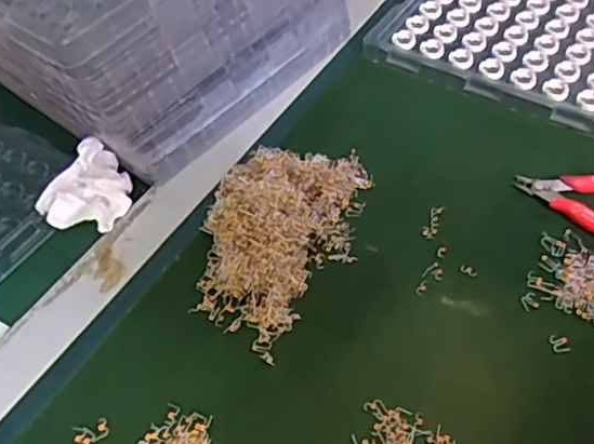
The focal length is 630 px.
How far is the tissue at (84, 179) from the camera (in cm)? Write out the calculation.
Edge pixels: (113, 152), (55, 228)
Actual span ≈ 7.8 cm
Span in pixels = √((113 - 55)² + (228 - 152)²) = 96 px
Distance from the camera = focal length · actual span / span in pixels = 630 · 7.8 / 96 = 51.2 cm
